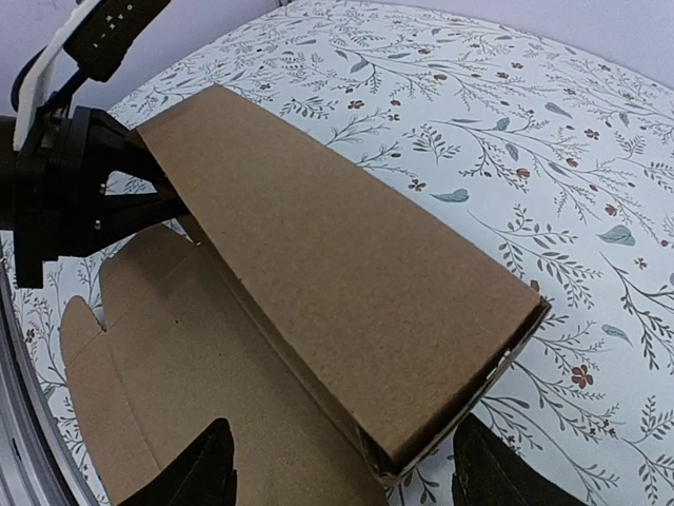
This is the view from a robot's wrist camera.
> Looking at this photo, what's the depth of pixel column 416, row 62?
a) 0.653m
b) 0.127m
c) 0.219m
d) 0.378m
d
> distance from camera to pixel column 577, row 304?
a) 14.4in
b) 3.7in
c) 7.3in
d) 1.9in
c
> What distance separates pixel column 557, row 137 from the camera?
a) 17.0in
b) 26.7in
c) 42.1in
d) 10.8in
d
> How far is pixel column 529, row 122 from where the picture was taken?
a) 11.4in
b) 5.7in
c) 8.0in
a
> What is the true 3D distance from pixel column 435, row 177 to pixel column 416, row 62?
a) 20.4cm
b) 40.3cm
a
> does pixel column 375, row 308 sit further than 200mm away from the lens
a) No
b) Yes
a
